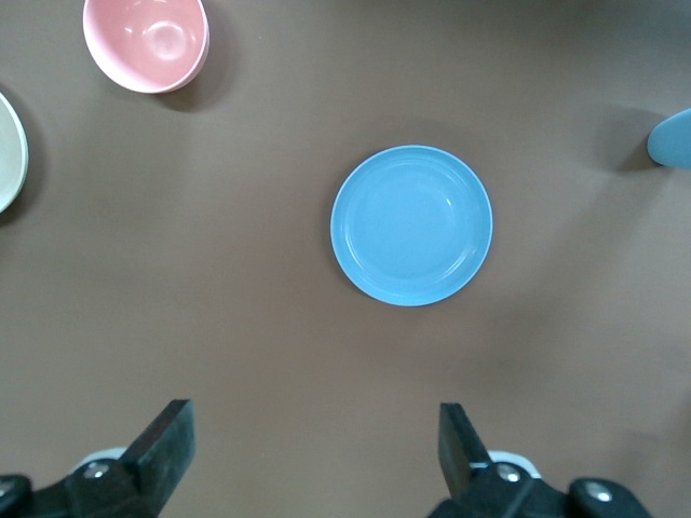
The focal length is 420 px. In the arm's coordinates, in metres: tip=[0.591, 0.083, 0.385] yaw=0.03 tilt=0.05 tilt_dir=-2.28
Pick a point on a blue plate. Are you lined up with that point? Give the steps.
Blue plate: pixel (411, 216)
Spot straight below the gripper: (346, 263)
Offset right in the picture ≈ 0.084 m
Offset up in the picture ≈ 0.059 m
Picture right, in the arm's axes = (cos(yaw), sin(yaw)) = (cos(0.03), sin(0.03)) = (1.000, 0.030)
Picture up, in the arm's axes = (-sin(yaw), cos(yaw)) = (-0.030, 1.000)
Move = offset right · picture right + offset up · picture up = 0.084 · (1.000, 0.030) + 0.059 · (-0.030, 1.000) = (0.082, 0.062) m
New position = tip + move = (0.591, 0.083) + (0.082, 0.062) = (0.673, 0.145) m
Distance to move = √(0.082² + 0.062²) = 0.103 m
Lined up (within 0.02 m)? 0.103 ≥ 0.02, so no
